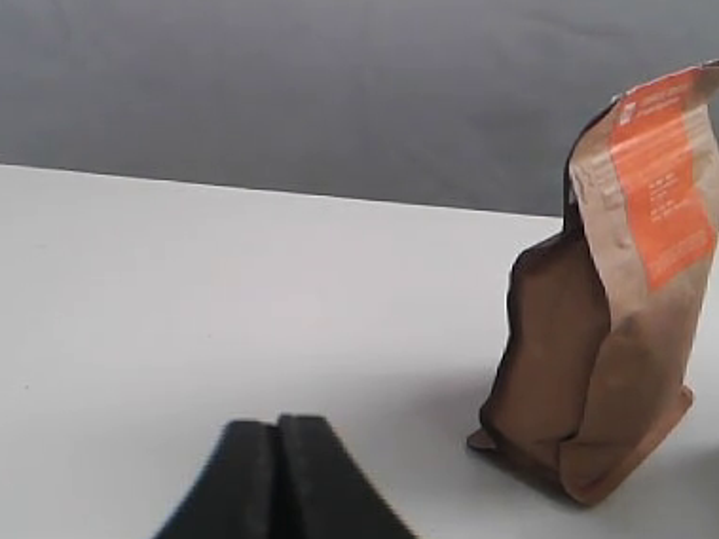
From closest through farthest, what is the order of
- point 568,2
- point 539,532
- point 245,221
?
point 539,532 → point 245,221 → point 568,2

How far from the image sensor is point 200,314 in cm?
51.7

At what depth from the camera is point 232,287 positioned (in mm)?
545

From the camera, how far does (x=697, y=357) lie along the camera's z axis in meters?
0.519

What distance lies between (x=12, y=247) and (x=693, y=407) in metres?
0.396

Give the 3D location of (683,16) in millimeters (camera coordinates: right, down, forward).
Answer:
(269, -212, 819)

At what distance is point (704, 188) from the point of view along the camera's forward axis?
1.290 feet

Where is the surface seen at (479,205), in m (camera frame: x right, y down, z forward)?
(0.111, -0.060, 0.894)

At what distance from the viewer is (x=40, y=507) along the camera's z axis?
0.377m

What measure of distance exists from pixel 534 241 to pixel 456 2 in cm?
28.5

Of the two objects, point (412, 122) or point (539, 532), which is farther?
point (412, 122)

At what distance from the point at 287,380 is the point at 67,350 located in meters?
0.117

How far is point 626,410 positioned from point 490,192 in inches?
20.29

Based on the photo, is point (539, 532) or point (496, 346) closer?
point (539, 532)

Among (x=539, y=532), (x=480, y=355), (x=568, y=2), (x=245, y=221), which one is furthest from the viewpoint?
(x=568, y=2)

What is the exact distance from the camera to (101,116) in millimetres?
876

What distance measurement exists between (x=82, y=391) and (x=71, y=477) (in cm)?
6.1

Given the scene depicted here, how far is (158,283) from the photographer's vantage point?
54.0 cm

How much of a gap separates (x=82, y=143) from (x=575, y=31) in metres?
0.464

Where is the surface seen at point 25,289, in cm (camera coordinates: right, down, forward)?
(-19.3, 1.2, 52.5)

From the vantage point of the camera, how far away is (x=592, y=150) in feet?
1.163

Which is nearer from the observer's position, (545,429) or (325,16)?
(545,429)

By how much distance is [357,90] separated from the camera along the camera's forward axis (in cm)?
85.2
